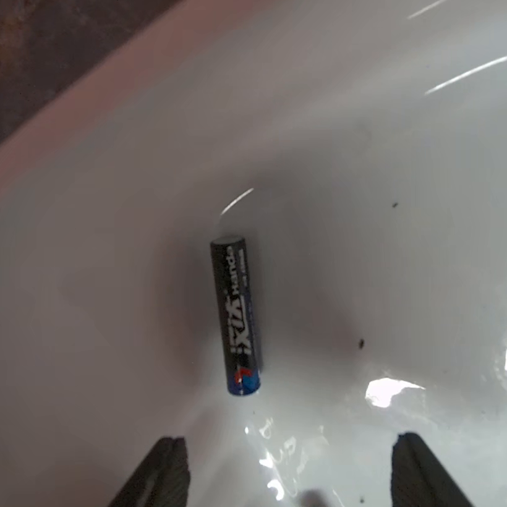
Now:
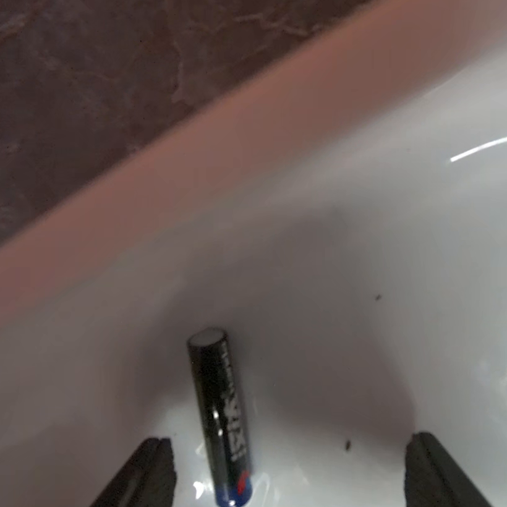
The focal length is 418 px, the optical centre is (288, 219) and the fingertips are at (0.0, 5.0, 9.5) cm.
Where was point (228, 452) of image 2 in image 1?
[230, 346]
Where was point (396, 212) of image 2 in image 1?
[413, 123]
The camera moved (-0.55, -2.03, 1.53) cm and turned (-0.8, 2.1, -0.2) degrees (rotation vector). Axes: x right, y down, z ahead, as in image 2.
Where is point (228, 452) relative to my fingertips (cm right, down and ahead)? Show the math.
Match in image 1: (230, 346)
Lens distortion: small
With the camera's turn undone = (230, 346) rotated by (0.8, -2.1, 0.2) degrees = (214, 340)
Shift in y = 340 - 452 = -112 px
Pixels from centre = 340 - 219 = 121 px
Depth = (focal length * move down - pixels from centre * move ahead) / shift = (418 * (-2.03) - 121 * 1.53) / (-112) = (-848.54 - 185.13) / (-112) = -1033.67 / (-112) = 9.2 cm
Right of the camera ≈ -1.3 cm
Down from the camera ≈ 4.8 cm
Offset = (right, down, depth) - fingertips = (-1.3, 4.8, 9.2) - (0.0, 5.0, 9.5) = (-1.3, -0.2, -0.3) cm
Between the fingers? yes
